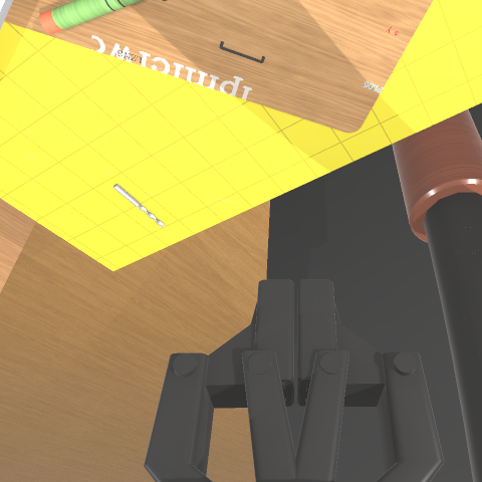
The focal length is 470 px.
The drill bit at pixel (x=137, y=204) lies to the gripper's left.
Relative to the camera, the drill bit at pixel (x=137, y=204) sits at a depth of 437 mm.
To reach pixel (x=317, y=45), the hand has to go right.
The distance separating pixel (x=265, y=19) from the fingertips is 259 mm.
